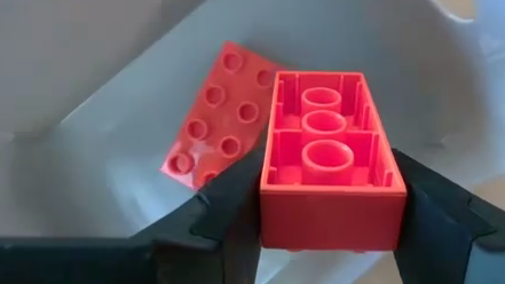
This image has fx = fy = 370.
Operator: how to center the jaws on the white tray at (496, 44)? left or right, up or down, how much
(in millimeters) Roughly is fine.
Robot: 54 mm to the right, 33 mm up
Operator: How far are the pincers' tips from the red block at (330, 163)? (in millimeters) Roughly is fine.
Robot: Roughly 15 mm
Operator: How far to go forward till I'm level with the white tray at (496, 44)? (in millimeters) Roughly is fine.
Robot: Roughly 19 mm
